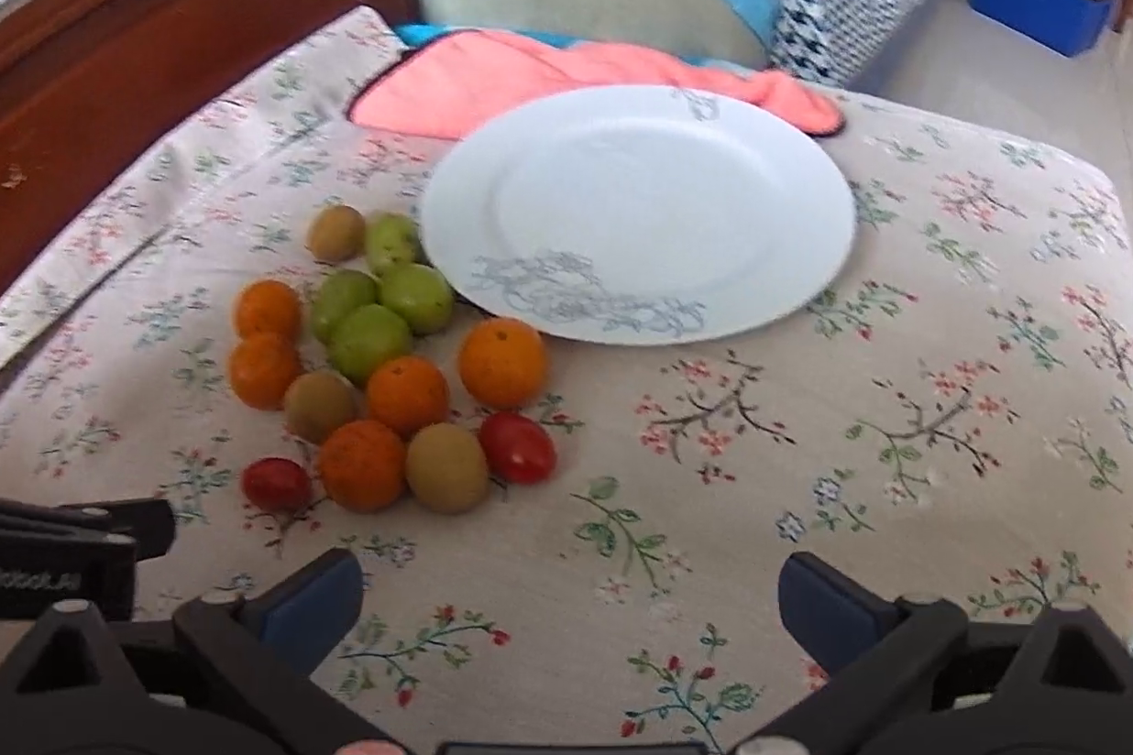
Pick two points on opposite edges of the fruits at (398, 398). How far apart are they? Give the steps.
Physical span ≈ 3.1 cm
Endpoints: (367, 413), (445, 378)
Span in the image = √((445 − 367)² + (413 − 378)²) = 85 px
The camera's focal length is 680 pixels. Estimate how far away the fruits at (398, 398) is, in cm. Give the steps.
Depth = focal length × physical span / span in the image = 680 × 3.1 / 85 = 24.8 cm
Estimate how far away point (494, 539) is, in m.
0.221
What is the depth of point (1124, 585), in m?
0.184
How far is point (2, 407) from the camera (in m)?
0.289
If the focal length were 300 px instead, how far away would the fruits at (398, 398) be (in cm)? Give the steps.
Depth = focal length × physical span / span in the image = 300 × 3.1 / 85 = 10.9 cm
